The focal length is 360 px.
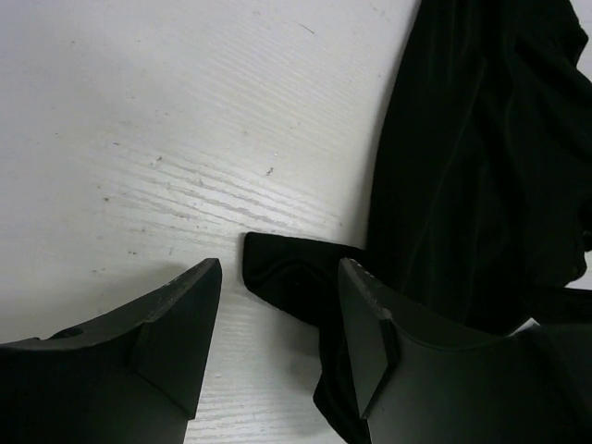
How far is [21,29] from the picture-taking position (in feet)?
0.44

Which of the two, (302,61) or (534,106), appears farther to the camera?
(534,106)

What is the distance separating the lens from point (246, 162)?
182mm

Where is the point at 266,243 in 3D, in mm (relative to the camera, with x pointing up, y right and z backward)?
(-8, -11, -183)

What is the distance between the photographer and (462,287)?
25.8cm

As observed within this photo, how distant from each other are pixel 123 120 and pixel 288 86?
0.09 meters

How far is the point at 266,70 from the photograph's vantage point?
190 mm

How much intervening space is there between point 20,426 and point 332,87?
0.21 metres

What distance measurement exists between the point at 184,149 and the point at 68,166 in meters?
0.05

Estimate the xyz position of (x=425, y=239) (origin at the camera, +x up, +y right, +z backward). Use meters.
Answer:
(-0.008, 0.090, -0.236)

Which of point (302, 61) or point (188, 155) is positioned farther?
point (302, 61)

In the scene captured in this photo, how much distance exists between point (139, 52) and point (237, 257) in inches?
4.02

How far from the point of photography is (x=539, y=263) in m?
0.31

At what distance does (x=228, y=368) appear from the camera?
17.5 cm

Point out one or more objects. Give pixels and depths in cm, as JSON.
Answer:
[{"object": "white table", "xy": [140, 139], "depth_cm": 15.6}]

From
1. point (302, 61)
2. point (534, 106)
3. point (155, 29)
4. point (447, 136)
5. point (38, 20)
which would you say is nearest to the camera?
point (38, 20)

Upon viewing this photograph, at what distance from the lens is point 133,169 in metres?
0.15

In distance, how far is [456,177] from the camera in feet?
0.87
